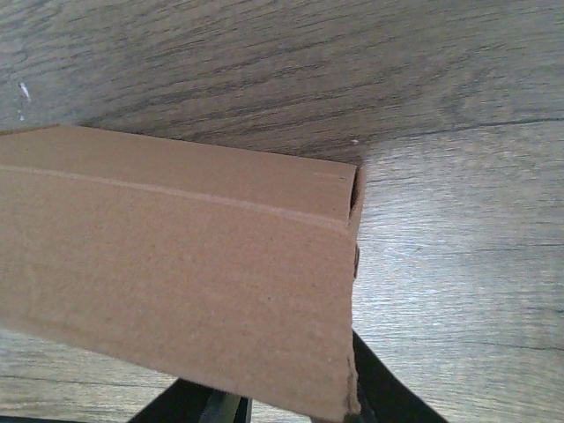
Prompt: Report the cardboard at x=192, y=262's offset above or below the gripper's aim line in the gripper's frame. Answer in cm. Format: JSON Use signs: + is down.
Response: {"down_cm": -2.2}

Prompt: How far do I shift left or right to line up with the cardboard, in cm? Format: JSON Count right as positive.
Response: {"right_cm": -2.4}

